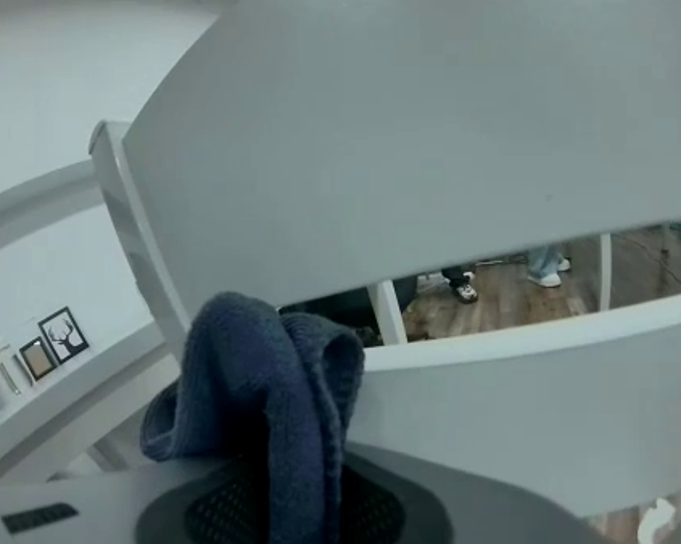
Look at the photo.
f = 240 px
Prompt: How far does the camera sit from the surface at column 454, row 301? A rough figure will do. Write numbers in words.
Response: one hundred fifty-five centimetres

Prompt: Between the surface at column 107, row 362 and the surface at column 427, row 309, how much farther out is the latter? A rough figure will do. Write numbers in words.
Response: one hundred forty-three centimetres

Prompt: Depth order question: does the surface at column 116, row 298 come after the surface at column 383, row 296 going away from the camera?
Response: yes

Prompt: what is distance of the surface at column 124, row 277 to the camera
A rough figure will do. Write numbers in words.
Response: eighty-six centimetres

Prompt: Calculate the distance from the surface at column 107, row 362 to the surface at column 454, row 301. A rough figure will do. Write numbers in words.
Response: one hundred seventy centimetres

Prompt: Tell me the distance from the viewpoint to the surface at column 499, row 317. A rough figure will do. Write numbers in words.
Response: one hundred nineteen centimetres

